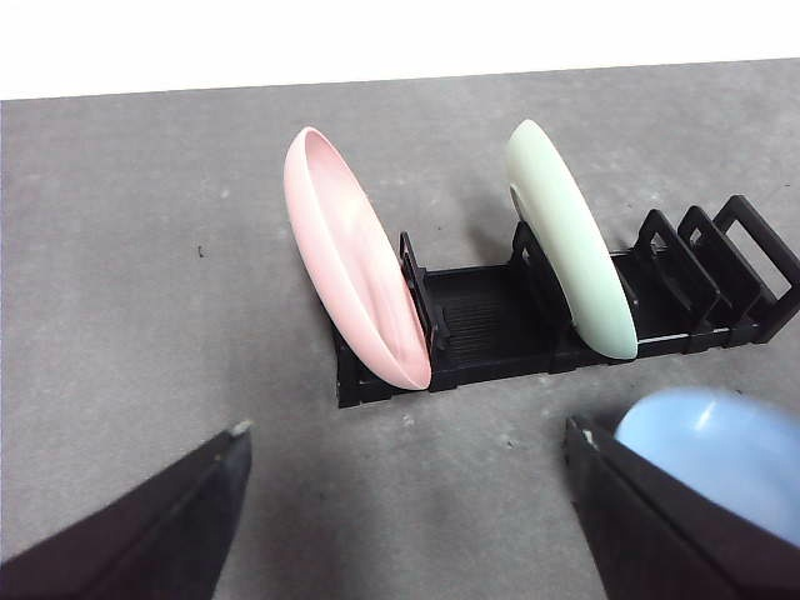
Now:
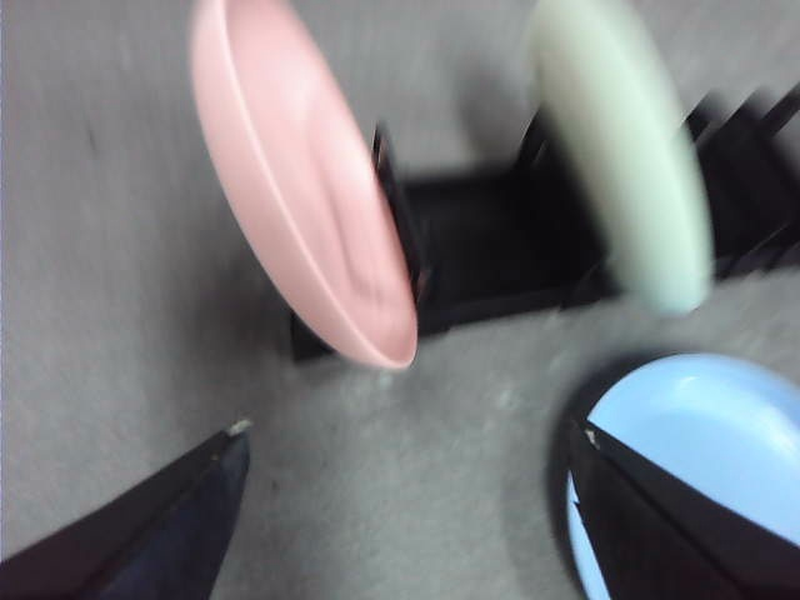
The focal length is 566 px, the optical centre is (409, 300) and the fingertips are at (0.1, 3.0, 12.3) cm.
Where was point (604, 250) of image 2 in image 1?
[568, 318]
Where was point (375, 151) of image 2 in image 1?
[400, 252]
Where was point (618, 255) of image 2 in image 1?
[575, 319]
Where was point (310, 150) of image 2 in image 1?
[355, 253]
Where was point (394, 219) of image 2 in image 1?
[414, 300]
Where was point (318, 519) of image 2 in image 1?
[353, 522]
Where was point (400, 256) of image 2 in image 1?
[418, 326]
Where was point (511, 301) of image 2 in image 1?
[507, 364]
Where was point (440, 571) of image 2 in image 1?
[451, 568]
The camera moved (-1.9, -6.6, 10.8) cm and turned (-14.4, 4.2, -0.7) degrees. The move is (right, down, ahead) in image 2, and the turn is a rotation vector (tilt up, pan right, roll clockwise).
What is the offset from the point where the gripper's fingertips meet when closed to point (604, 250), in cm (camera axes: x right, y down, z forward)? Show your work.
In image 1: (568, 318)
Lens distortion: small
Corrected for the turn = (568, 318) rotated by (14.4, -4.2, 0.7) degrees = (528, 176)
Parallax in x = 528 - 604 = -76 px
Pixels from centre = 528 - 409 = 119 px
Depth = (focal length * move right - pixels from centre * move ahead) / parallax = (566 * (-1.9) - 119 * 10.8) / (-76) = (-1075.4 - 1285.2) / (-76) = -2360.6 / (-76) = 31.1 cm
Right of the camera = (x - centre x) * depth / focal length = (604 - 409) * 31.1 / 566 = 10.7 cm
Down from the camera = (y - centre y) * depth / focal length = (250 - 300) * 31.1 / 566 = -2.7 cm
Offset = (right, down, depth) - fingertips = (10.7, -2.7, 31.1) - (0.1, 3.0, 12.3) = (10.6, -5.7, 18.8) cm
If I closed now, would that point be between the fingertips? no
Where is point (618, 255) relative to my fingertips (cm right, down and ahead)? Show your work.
In image 1: (575, 319)
Lens distortion: small
Corrected for the turn = (575, 319) rotated by (14.4, -4.2, 0.7) degrees = (534, 178)
Parallax in x = 534 - 618 = -84 px
Pixels from centre = 534 - 409 = 125 px
Depth = (focal length * move right - pixels from centre * move ahead) / parallax = (566 * (-1.9) - 125 * 10.8) / (-84) = (-1075.4 - 1350) / (-84) = -2425.4 / (-84) = 28.9 cm
Right of the camera = (x - centre x) * depth / focal length = (618 - 409) * 28.9 / 566 = 10.7 cm
Down from the camera = (y - centre y) * depth / focal length = (255 - 300) * 28.9 / 566 = -2.3 cm
Offset = (right, down, depth) - fingertips = (10.7, -2.3, 28.9) - (0.1, 3.0, 12.3) = (10.6, -5.3, 16.6) cm
If I closed now, would that point be between the fingertips? no
